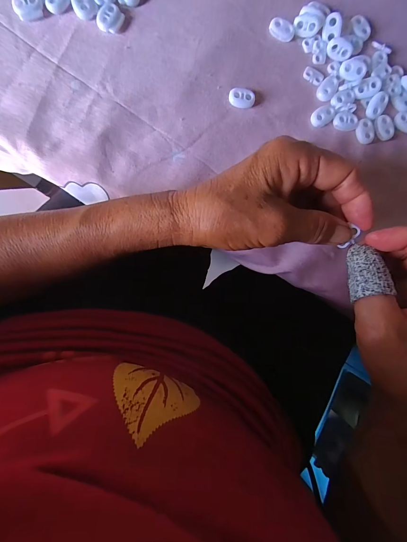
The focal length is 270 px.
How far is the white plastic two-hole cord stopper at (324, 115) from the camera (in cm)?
24.3
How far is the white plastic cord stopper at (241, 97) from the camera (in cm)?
23.5
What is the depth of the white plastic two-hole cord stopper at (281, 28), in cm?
23.8
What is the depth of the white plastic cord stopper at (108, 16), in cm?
22.3
